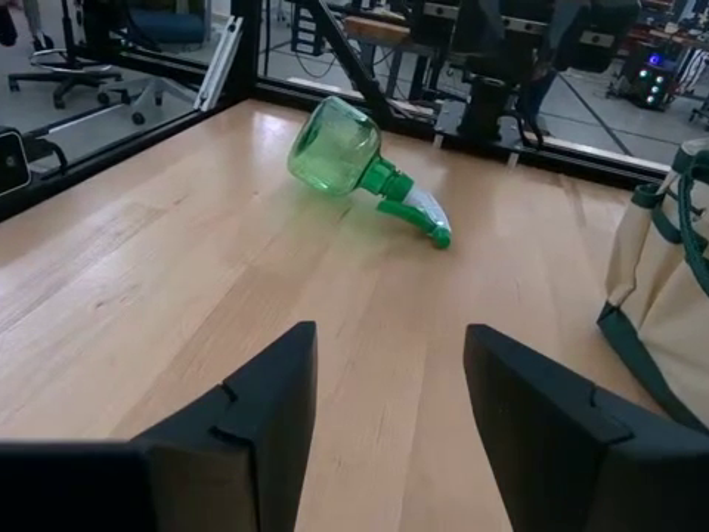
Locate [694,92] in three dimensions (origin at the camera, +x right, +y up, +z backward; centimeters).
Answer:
(329.0, 167.5, -459.9)

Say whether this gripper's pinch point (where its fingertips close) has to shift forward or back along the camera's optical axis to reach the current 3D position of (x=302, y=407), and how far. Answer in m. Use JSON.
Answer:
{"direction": "back", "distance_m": 0.024}

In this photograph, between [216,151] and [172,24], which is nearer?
[216,151]

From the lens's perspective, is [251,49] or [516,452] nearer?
[516,452]

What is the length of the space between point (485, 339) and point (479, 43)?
1.372 ft

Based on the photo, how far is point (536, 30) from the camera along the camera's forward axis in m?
0.438

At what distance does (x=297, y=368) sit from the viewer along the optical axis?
3.17 inches

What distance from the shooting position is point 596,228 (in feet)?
1.743

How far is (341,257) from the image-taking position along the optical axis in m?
0.392

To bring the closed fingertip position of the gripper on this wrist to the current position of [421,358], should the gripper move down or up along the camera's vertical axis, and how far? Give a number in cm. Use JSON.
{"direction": "down", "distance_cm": 4.1}

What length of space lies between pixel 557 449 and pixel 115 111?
331.1 centimetres

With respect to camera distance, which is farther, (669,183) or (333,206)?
(333,206)

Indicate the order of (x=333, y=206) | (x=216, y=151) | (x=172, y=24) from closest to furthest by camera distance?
(x=333, y=206), (x=216, y=151), (x=172, y=24)

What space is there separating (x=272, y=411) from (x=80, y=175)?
17.83 inches

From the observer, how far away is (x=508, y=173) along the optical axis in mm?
633

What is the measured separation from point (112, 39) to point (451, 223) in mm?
636

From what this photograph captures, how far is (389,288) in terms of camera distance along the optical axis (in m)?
0.366

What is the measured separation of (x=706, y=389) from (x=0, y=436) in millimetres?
365

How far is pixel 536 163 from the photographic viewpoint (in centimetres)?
67.4

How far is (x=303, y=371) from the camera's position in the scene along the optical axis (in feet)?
0.275

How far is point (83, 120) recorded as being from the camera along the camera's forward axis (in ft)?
8.796

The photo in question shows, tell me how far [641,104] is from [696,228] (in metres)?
5.402

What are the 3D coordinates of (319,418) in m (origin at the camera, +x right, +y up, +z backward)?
(-0.018, -0.081, -0.253)

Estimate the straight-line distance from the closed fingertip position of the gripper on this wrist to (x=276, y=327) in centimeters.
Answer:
20.8

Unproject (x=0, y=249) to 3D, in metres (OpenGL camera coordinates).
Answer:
(-0.245, 0.012, -0.328)

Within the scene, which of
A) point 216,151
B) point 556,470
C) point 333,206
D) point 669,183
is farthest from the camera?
point 216,151

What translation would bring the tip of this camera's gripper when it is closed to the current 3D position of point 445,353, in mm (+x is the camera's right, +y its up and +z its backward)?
(49, -39, -205)
